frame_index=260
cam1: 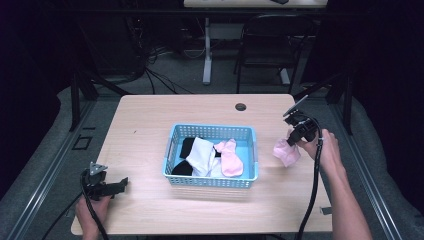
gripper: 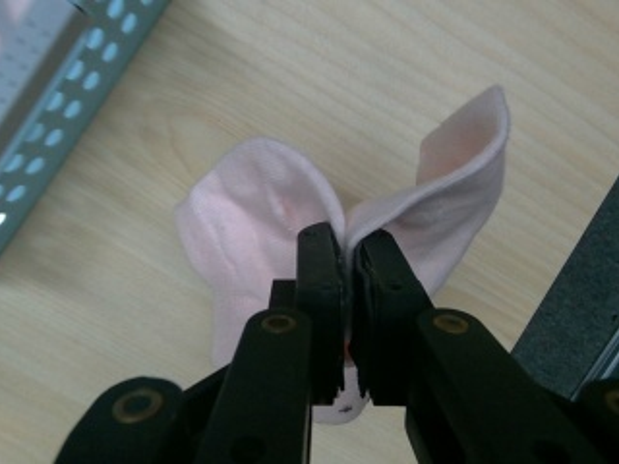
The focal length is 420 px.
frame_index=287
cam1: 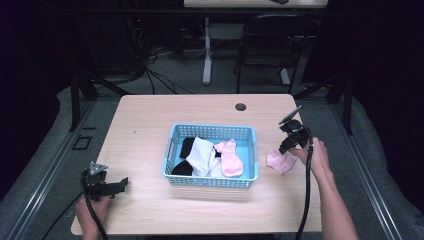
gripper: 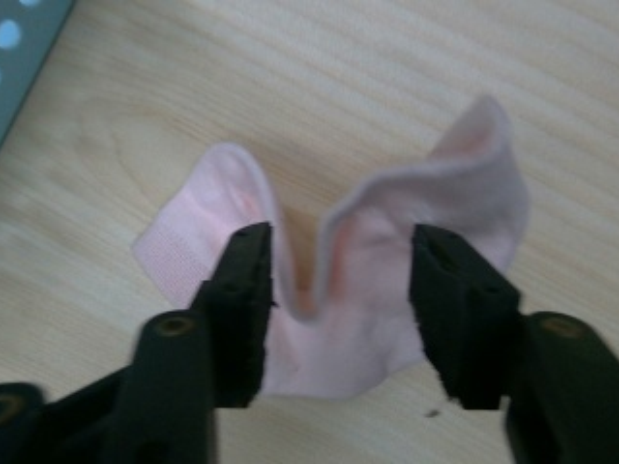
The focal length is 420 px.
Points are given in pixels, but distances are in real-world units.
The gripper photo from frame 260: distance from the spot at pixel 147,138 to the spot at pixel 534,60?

about 19.9 cm

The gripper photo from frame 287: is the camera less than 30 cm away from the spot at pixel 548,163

yes

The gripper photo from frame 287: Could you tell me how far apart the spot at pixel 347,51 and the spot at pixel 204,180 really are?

about 6.9 cm

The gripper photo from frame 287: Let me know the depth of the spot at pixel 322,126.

about 15.2 cm

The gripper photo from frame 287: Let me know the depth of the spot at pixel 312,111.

about 15.1 cm

